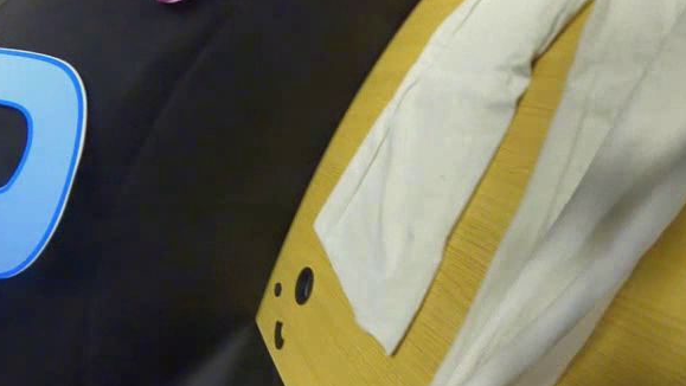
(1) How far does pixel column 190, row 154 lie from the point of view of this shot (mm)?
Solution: Pixel column 190, row 154 sits about 484 mm away.
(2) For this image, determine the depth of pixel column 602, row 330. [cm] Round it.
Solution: Roughly 16 cm.
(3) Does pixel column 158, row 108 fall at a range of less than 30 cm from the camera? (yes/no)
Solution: No
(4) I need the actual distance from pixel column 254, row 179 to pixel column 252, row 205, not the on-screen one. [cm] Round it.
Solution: Estimated: 5 cm.
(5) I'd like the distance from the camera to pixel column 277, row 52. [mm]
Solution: I'd say 507 mm.
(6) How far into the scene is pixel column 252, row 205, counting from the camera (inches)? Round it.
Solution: 22 in from the camera.
